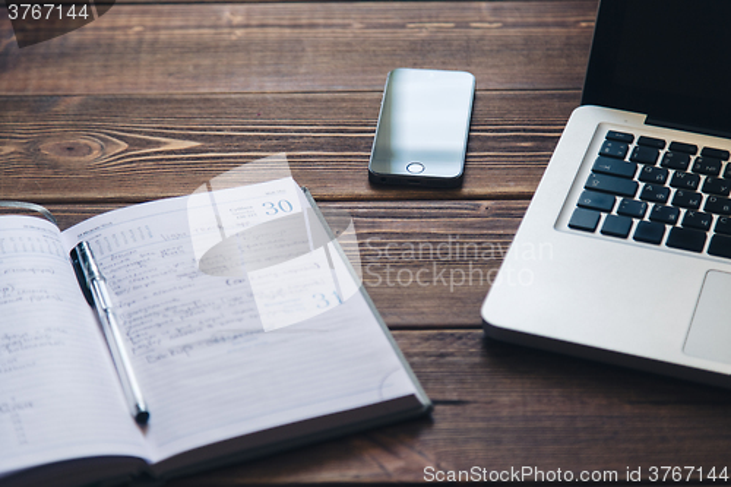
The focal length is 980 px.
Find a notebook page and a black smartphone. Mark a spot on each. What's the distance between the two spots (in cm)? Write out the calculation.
Notebook page: pixel (237, 316), depth ≈ 54.6 cm
Black smartphone: pixel (423, 127), depth ≈ 66.2 cm
Difference in the image plane ≈ 16.3 cm
Depth difference = 66.2 - 54.6 = 11.6 cm
Distance = sqrt(difference in the image plane^2 + depth difference^2) = sqrt(16.3^2 + 11.6^2) = 20.0 cm
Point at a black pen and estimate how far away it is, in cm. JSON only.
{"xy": [108, 326], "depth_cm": 54.1}
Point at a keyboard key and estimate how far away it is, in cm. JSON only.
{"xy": [611, 185], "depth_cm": 58.7}
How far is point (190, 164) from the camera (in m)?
0.664
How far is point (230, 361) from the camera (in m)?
0.526
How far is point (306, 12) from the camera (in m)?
0.801
